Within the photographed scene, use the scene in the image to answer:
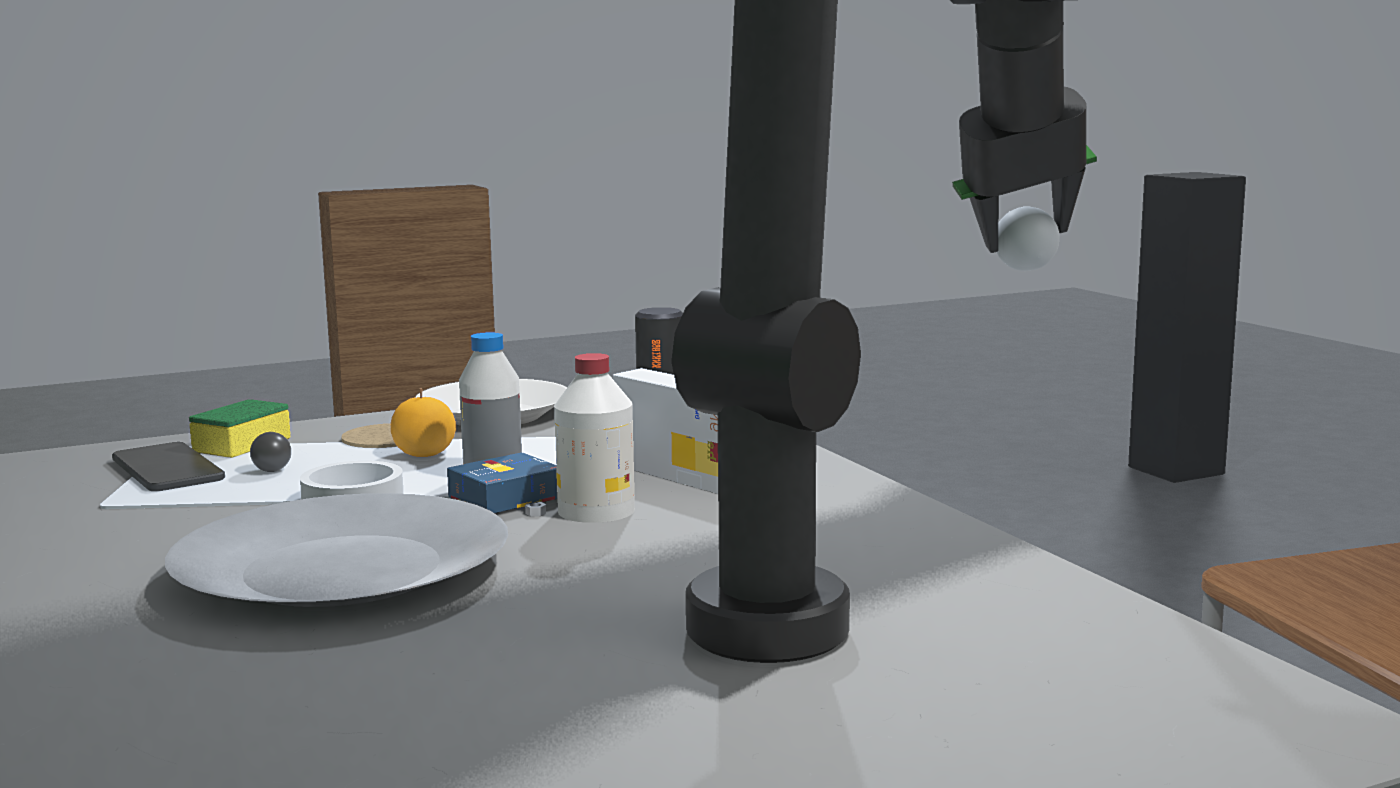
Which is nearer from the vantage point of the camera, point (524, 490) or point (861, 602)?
point (861, 602)

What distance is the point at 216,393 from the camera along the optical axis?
5295mm

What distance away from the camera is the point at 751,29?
0.92 metres

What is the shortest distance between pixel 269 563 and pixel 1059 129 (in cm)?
73.0

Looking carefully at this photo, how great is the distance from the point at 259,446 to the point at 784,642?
0.67m

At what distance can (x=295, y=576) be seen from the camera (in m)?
1.14

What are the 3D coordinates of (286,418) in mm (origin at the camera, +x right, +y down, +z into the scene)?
(-443, 26, 1552)

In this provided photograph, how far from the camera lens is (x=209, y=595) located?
111.0 cm

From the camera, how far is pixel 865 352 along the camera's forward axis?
588.0 centimetres

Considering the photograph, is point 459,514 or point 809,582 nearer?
point 809,582

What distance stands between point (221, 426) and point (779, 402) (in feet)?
2.54

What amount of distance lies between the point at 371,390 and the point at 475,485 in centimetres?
301.4

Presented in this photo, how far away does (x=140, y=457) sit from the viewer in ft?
4.80

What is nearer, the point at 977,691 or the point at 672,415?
the point at 977,691

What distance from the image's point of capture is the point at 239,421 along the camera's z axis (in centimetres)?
149.0

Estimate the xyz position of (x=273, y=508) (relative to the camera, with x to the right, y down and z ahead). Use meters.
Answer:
(-0.367, 0.099, 1.249)

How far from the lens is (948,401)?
5.02 m
